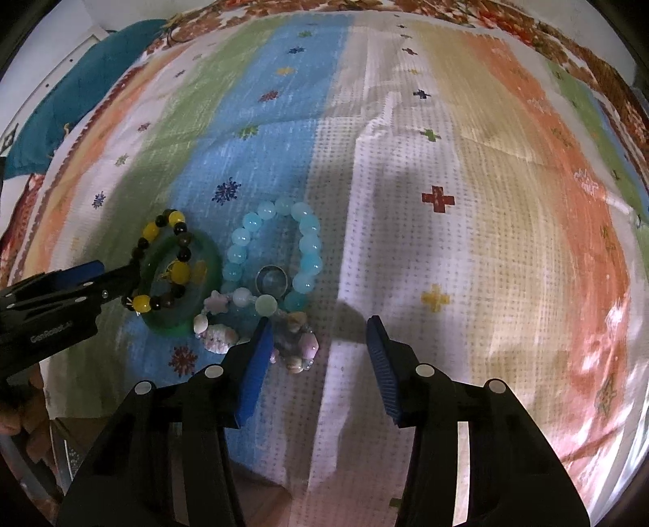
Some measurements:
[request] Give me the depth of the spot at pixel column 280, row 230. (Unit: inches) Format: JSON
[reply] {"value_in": 5.6}
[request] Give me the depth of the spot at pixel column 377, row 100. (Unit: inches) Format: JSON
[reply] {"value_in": 6.7}
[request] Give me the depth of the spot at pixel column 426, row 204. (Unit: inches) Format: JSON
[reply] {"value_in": 5.3}
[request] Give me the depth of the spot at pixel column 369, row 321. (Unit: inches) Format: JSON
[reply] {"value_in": 4.5}
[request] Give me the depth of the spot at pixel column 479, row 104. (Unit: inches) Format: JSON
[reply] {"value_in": 6.4}
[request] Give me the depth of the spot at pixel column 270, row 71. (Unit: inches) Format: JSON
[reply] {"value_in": 8.4}
